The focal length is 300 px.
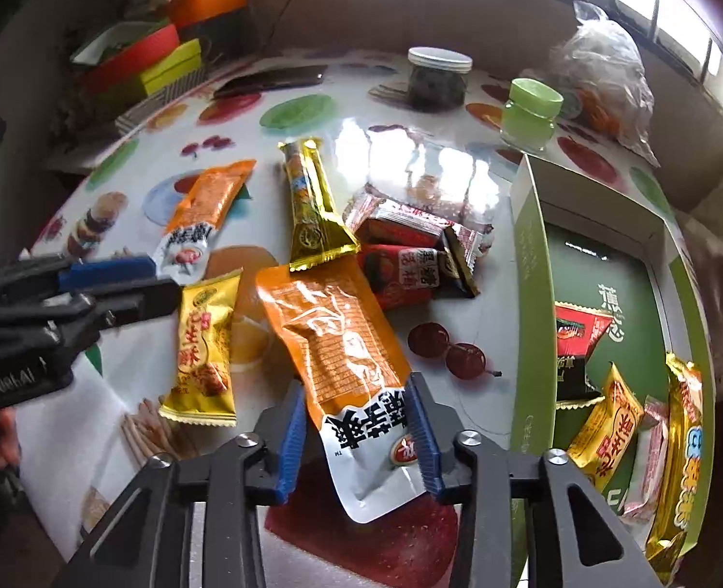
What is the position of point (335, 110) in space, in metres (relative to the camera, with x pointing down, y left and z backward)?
(-0.190, 0.026, -0.265)

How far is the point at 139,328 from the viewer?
14.5 cm

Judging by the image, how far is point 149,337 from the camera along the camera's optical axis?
142mm

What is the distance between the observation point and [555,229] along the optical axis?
6.81 inches

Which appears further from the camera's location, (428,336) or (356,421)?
(428,336)

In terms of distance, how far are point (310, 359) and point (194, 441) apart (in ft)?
0.241

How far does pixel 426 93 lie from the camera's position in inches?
10.41

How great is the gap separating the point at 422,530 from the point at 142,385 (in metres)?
0.160

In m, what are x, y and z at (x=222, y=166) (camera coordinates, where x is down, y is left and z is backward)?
(-0.112, 0.120, -0.222)

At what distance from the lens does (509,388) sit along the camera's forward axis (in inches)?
4.86

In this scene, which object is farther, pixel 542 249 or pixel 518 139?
pixel 518 139

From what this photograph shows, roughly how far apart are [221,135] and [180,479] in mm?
309

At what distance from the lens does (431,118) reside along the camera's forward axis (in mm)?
254

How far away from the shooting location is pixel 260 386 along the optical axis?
0.421ft

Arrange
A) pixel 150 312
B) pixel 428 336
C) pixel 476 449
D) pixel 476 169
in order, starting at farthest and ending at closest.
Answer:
1. pixel 476 169
2. pixel 428 336
3. pixel 150 312
4. pixel 476 449

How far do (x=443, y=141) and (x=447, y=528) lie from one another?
0.271m

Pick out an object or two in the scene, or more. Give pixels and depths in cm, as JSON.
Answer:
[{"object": "green box", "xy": [532, 286], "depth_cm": 13.0}, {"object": "orange snack pouch", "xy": [341, 359], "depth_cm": 12.1}]

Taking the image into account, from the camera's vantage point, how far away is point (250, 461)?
67 millimetres
